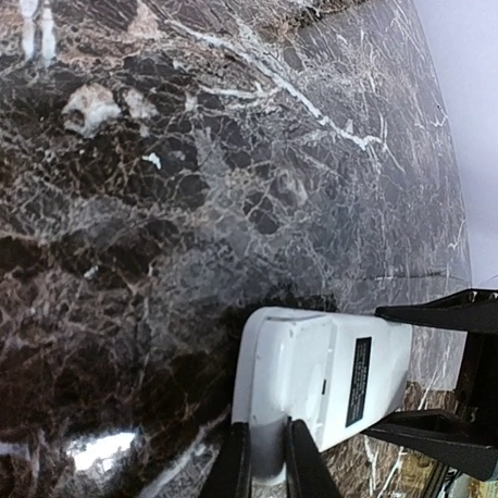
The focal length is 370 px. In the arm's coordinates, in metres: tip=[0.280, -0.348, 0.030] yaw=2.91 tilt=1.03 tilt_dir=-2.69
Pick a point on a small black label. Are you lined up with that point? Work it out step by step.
Small black label: at (362, 350)
Spot straight below the gripper: (269, 436)
Gap right in the image ≈ 0.062 m
Gap up in the image ≈ 0.016 m
Image right, in the arm's axes = (cos(yaw), sin(yaw)) = (cos(2.91), sin(2.91)) = (-0.973, 0.230)
Image up, in the arm's axes = (-sin(yaw), cos(yaw)) = (-0.230, -0.973)
Move = gap right × image right + gap up × image up = 0.062 × (-0.973, 0.230) + 0.016 × (-0.230, -0.973) = (-0.064, -0.001) m
New position = tip + move = (0.280, -0.348) + (-0.064, -0.001) = (0.216, -0.349) m
Length of the move = √((-0.064)² + (-0.001)²) = 0.064 m
Lined up (within 0.02 m)? 0.064 ≥ 0.02, so no
